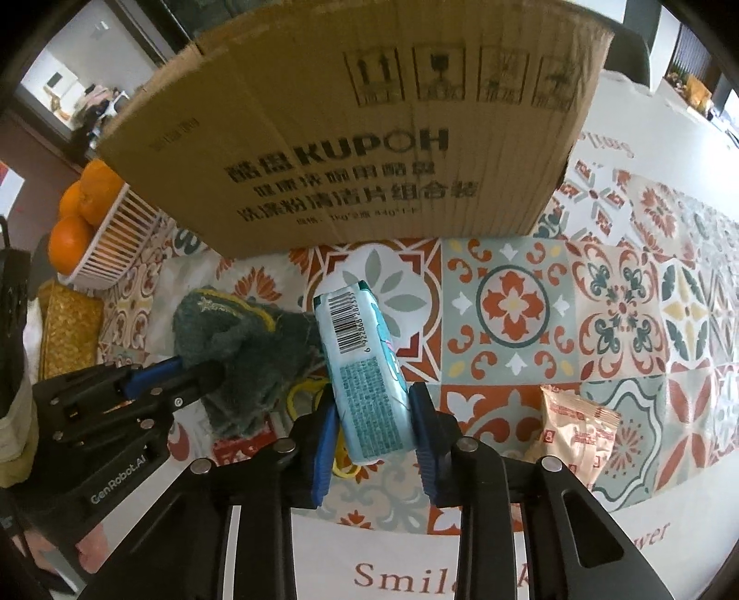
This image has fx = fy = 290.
> Verify: the teal tissue pack located at [365, 369] has smaller depth from the camera than the point at [323, 531]. Return a boolean.
True
> How far does the beige snack packet located at [577, 429] lie from the point of view of this shot, in cm? A rough figure will do.
Approximately 12 cm
> Is the point at [367, 152] more than 5.5 cm from where the picture was taken? Return a boolean.
True
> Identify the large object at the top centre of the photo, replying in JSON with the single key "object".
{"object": "cardboard box"}
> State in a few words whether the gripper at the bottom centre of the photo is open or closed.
Closed around an item
> Tell me the distance between the camera and the point at [522, 387]. Answer in cm. A rough figure will do.
Approximately 15 cm
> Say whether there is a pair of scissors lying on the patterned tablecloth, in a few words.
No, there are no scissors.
